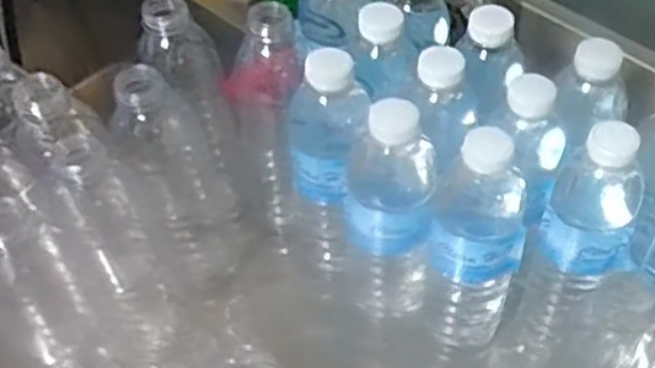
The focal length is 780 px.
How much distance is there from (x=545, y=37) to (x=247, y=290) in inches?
14.12

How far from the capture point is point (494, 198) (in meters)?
0.48

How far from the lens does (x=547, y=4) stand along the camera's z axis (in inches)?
29.21

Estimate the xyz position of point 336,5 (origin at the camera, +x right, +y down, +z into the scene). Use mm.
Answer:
(10, -137, 630)

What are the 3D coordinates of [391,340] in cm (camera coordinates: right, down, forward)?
(5.4, 12.9, 62.8)

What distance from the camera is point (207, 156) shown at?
67.7cm

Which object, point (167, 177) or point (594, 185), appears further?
point (167, 177)

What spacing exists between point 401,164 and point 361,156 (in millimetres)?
26

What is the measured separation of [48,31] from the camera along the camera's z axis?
1.24m

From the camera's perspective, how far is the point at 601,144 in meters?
0.47

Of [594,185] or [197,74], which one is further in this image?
[197,74]

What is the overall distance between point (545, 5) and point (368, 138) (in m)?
0.33

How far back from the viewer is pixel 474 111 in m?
0.55

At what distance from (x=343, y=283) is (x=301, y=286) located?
5.1 centimetres

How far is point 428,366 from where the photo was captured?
2.027 feet

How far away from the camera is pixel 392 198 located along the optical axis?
0.53m

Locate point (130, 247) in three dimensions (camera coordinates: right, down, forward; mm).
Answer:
(-152, 52, 640)

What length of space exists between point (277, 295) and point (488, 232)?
0.839 feet

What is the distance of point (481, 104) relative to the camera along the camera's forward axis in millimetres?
554

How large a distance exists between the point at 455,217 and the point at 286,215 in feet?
0.72
